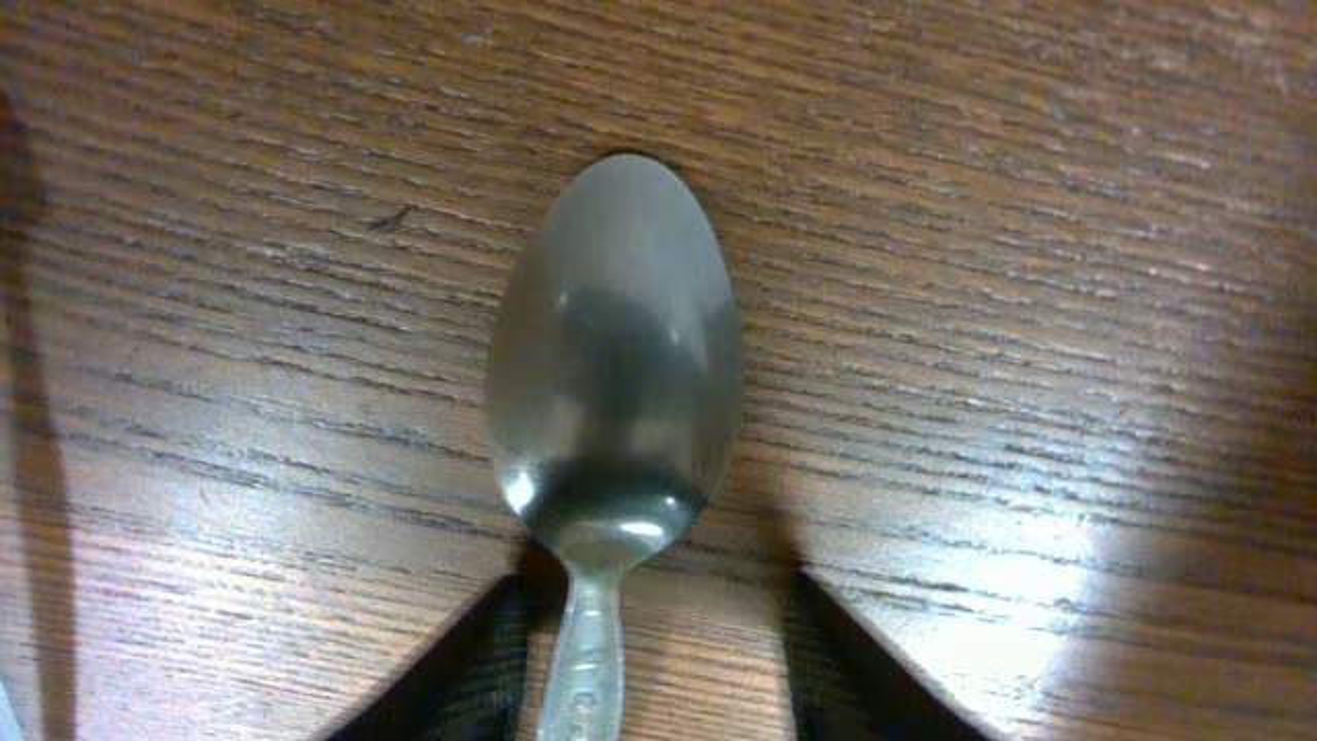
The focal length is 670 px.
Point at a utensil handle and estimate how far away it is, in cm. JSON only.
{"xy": [583, 696], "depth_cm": 9.7}
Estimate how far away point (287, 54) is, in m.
0.07
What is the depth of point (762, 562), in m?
0.09
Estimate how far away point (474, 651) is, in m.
0.07
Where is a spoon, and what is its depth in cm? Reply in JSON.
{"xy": [614, 348], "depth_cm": 7.5}
